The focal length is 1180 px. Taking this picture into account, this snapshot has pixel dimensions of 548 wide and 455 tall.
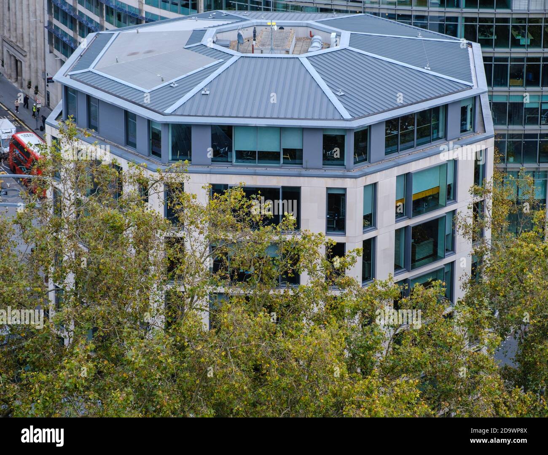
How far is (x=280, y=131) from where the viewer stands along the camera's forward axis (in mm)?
71000

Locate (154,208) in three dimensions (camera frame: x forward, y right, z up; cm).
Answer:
(6988, -706, 110)

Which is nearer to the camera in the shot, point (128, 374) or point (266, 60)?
point (128, 374)

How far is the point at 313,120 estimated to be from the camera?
230 ft

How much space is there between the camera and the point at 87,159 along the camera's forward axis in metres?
59.6

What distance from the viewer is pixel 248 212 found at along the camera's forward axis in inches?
2810

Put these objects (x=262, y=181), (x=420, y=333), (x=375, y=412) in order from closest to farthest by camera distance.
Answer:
1. (x=375, y=412)
2. (x=420, y=333)
3. (x=262, y=181)

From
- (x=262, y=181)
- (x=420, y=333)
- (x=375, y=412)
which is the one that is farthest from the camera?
(x=262, y=181)

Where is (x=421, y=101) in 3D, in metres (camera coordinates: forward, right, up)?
(73.62, 9.17, 7.82)

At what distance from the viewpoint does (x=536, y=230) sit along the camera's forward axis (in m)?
63.5

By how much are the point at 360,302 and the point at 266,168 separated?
608 inches

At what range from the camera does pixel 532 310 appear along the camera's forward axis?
192 ft

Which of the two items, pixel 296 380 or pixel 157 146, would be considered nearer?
pixel 296 380

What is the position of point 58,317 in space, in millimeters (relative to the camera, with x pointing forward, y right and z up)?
(53562, -9740, -4083)

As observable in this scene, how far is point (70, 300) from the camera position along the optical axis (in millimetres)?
55938

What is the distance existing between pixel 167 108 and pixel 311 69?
991 centimetres

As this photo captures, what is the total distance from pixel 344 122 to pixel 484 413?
916 inches

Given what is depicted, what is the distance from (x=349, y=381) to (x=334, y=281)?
17.3 m

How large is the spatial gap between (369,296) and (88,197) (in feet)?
54.5

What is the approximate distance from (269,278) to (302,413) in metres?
10.9

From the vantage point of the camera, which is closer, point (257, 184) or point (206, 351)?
point (206, 351)

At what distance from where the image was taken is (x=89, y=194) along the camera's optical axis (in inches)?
2918

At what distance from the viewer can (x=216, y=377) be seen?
2035 inches
